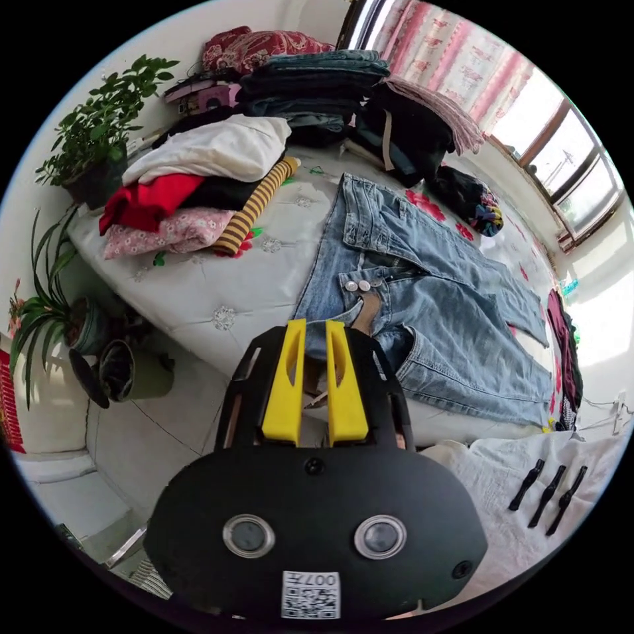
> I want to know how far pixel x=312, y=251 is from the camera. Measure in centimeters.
30.6 cm
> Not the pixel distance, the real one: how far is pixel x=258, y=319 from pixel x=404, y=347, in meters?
0.201 m
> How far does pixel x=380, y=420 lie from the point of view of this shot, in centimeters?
6.3 cm
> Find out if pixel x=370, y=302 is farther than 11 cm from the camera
yep
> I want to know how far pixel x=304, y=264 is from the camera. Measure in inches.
11.5 in
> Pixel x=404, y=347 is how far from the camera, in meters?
0.231 m
